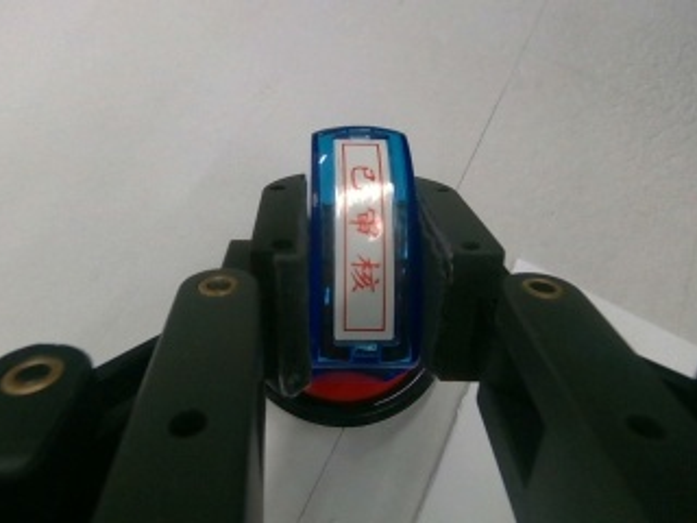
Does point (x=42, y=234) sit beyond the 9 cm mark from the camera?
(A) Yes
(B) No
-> (A) Yes
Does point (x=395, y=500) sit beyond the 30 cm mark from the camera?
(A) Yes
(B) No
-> (B) No
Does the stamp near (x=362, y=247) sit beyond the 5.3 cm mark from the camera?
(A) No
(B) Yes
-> (B) Yes
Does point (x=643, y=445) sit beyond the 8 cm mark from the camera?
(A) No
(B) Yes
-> (A) No
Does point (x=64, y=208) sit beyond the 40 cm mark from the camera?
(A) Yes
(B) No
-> (B) No
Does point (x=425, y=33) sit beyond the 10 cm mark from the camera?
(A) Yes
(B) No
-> (A) Yes
